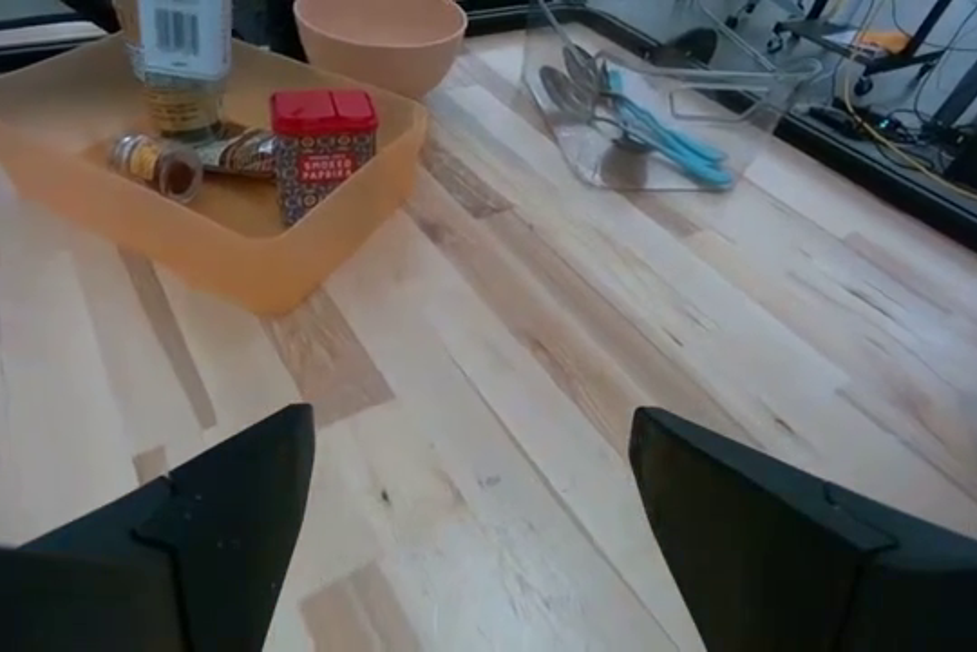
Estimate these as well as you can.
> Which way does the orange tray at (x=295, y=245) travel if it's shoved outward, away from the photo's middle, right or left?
Left.
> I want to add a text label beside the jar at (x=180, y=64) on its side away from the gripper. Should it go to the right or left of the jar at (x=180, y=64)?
Left.
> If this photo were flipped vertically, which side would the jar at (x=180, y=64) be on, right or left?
Left.
